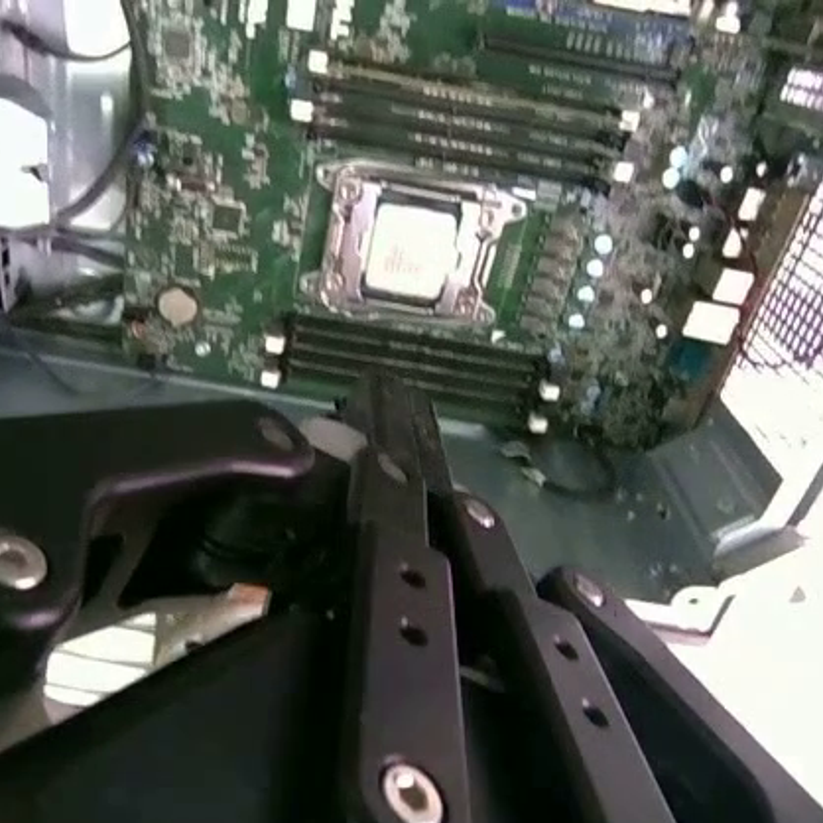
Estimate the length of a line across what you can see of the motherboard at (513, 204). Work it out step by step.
Real size ≈ 29.3 cm
Edge pixels: (134, 158), (741, 232)
Size in the image = √((741 - 134)² + (232 - 158)²) = 611 px
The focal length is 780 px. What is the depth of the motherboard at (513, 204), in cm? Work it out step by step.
Distance = focal length × real size / size in the image = 780 × 29.3 / 611 = 37.4 cm
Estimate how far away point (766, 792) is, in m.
0.09
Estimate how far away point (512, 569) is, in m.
0.12
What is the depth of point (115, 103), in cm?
37.6
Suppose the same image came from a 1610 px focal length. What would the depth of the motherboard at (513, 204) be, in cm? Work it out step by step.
Distance = focal length × real size / size in the image = 1610 × 29.3 / 611 = 77.2 cm
